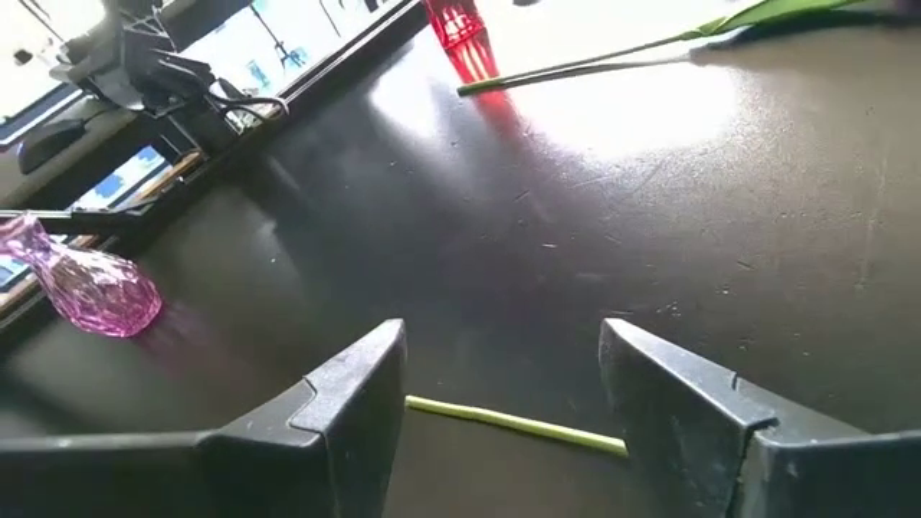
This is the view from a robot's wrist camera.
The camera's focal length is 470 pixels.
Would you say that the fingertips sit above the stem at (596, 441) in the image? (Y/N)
Y
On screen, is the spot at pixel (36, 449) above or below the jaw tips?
below
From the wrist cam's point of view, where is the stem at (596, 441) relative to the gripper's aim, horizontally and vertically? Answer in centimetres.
right: 3.6 centimetres / down: 6.6 centimetres
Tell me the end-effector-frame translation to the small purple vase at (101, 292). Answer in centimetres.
left: 29.0 centimetres / down: 9.0 centimetres / forward: 22.5 centimetres
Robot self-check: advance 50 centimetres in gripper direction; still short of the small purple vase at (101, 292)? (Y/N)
N
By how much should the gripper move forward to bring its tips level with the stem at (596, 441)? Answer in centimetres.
approximately 4.2 centimetres
